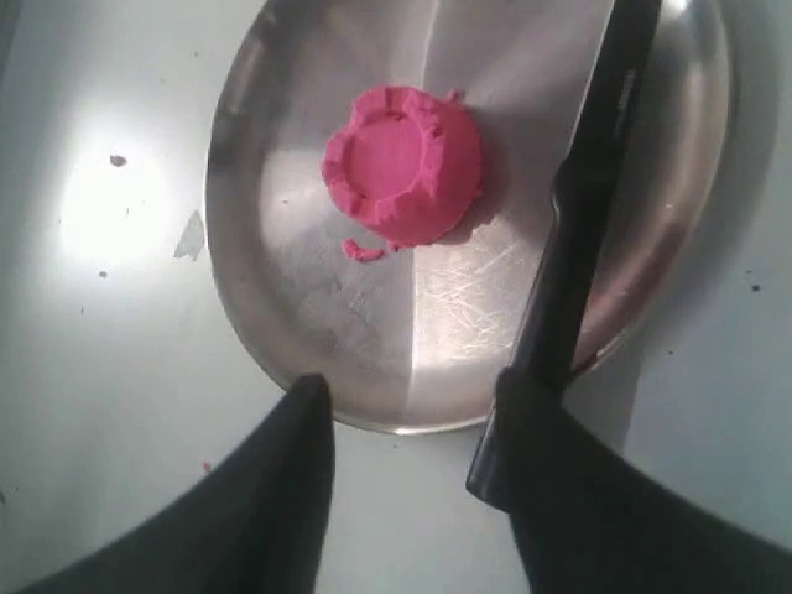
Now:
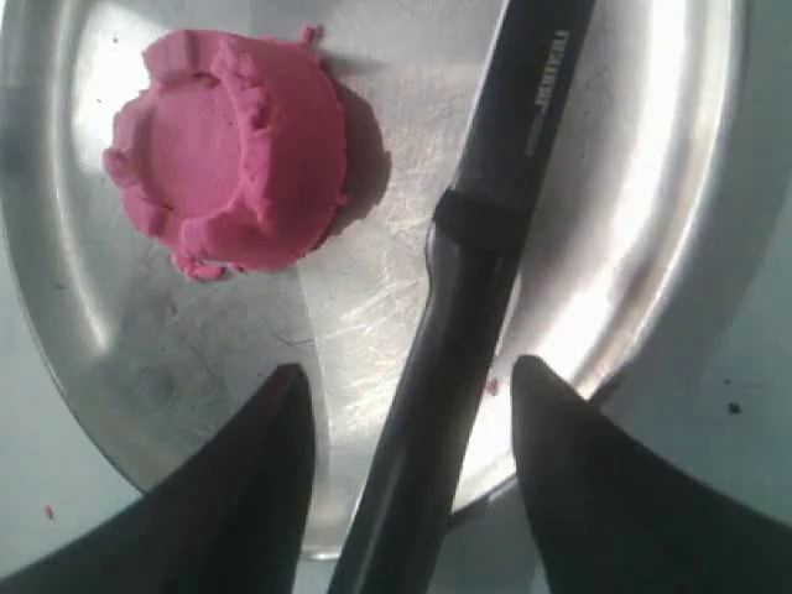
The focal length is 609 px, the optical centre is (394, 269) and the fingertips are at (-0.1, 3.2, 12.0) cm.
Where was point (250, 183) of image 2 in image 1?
[428, 171]
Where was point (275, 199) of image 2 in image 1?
[441, 184]
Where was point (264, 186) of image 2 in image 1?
[437, 171]
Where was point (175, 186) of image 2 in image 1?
[368, 182]
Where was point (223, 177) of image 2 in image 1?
[404, 173]
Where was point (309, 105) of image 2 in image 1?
[461, 131]
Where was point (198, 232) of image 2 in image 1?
[388, 205]
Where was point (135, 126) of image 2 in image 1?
[343, 146]
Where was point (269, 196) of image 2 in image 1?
[438, 179]
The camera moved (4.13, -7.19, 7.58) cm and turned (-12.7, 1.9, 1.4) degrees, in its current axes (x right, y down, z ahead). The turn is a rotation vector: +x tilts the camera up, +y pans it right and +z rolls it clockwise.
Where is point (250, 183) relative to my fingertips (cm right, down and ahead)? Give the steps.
In image 1: (428, 171)
Lens distortion: small
With the camera's turn undone = (428, 171) rotated by (12.7, -1.9, -1.4) degrees = (405, 25)
Shift in y = 25 − 183 = -158 px
Pixels from centre = 25 − 269 = -244 px
Depth = (focal length × move down − pixels from centre × move ahead) ÷ shift = (609 × (-7.19) − (-244) × 7.58) ÷ (-158) = (-4378.71 − (-1849.52)) ÷ (-158) = -2529.19 ÷ (-158) = 16.0 cm
Right of the camera = (x − centre x) × depth ÷ focal length = (250 − 394) × 16.0 ÷ 609 = -3.8 cm
Down from the camera = (y − centre y) × depth ÷ focal length = (183 − 269) × 16.0 ÷ 609 = -2.3 cm
From the fingertips = (right, down, depth) − fingertips = (-3.8, -2.3, 16.0) − (-0.1, 3.2, 12.0) = (-3.7, -5.5, 4.0) cm
Would the fingertips close on that exact spot? no
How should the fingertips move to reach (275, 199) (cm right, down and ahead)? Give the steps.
In image 1: (441, 184)
Lens distortion: small
With the camera's turn undone = (441, 184) rotated by (12.7, -1.9, -1.4) degrees = (419, 39)
Shift in y = 39 − 199 = -160 px
Pixels from centre = 39 − 269 = -230 px
Depth = (focal length × move down − pixels from centre × move ahead) ÷ shift = (609 × (-7.19) − (-230) × 7.58) ÷ (-160) = (-4378.71 − (-1743.4)) ÷ (-160) = -2635.31 ÷ (-160) = 16.5 cm
Right of the camera = (x − centre x) × depth ÷ focal length = (275 − 394) × 16.5 ÷ 609 = -3.2 cm
Down from the camera = (y − centre y) × depth ÷ focal length = (199 − 269) × 16.5 ÷ 609 = -1.9 cm
From the fingertips = (right, down, depth) − fingertips = (-3.2, -1.9, 16.5) − (-0.1, 3.2, 12.0) = (-3.1, -5.1, 4.5) cm
Would the fingertips close on that exact spot? no
